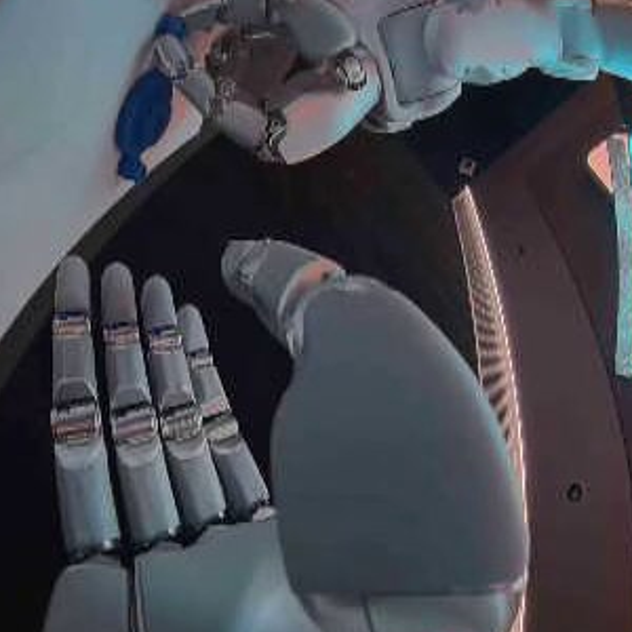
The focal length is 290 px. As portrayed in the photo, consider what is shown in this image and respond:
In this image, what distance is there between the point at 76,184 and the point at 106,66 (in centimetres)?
7.3

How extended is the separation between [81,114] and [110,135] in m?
0.045

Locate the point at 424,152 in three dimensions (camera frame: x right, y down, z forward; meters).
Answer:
(1.037, -1.235, 2.453)

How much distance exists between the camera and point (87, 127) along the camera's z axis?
0.131m

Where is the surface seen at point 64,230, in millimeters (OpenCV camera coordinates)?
(-188, -58, 158)

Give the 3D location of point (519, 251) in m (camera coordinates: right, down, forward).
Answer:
(1.614, -0.436, 1.942)

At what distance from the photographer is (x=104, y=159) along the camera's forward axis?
0.553 feet

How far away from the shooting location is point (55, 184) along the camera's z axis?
0.126m

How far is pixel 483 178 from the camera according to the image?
244.2cm

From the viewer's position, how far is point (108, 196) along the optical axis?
20.4 cm

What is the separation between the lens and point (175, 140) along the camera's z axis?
0.951 ft

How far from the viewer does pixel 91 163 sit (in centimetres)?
15.5

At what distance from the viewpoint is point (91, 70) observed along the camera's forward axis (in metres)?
0.107

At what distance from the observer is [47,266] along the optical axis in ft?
0.502
